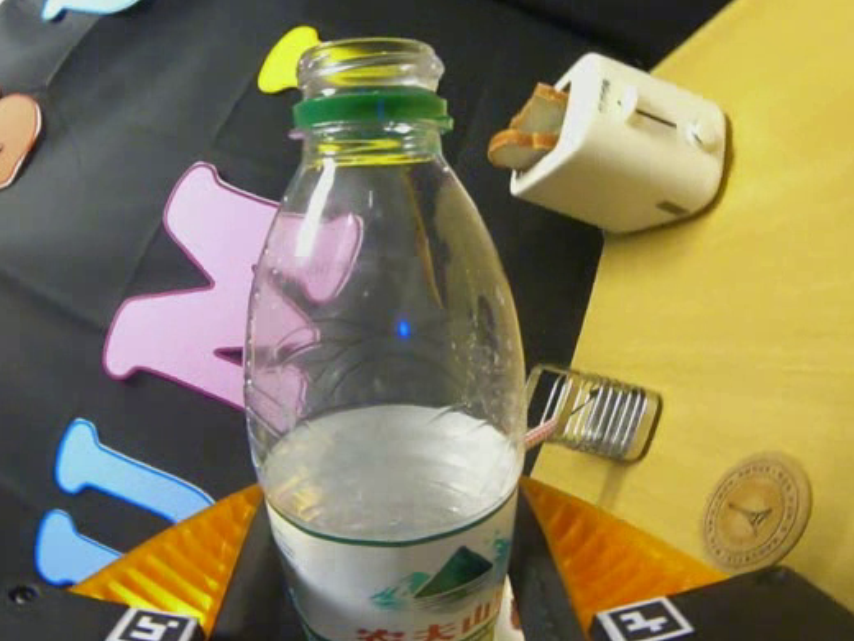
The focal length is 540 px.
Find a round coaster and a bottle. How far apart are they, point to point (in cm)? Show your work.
Round coaster: pixel (756, 516), depth ≈ 25.7 cm
Bottle: pixel (383, 368), depth ≈ 9.8 cm
Difference in the image plane ≈ 28.5 cm
Depth difference = 25.7 - 9.8 = 15.9 cm
Total distance = sqrt(difference in the image plane^2 + depth difference^2) = sqrt(28.5^2 + 15.9^2) = 32.6 cm
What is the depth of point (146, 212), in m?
0.716
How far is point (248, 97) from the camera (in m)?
0.798
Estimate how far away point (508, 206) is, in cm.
77.0
